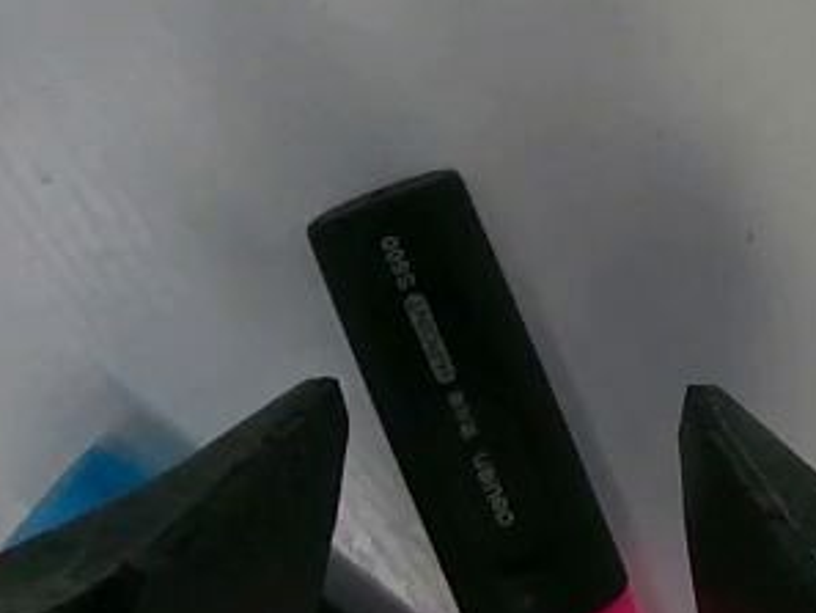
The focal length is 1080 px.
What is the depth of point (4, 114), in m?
0.157
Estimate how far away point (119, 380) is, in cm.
17.0
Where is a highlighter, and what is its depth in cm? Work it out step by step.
Location: (429, 317)
Edge pixels: (422, 516), (574, 453)
Span in the image = √((574 − 422)² + (516 − 453)²) = 165 px
True span ≈ 2.6 cm
Depth = focal length × true span / span in the image = 1080 × 2.6 / 165 = 17.0 cm
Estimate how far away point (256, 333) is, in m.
0.169
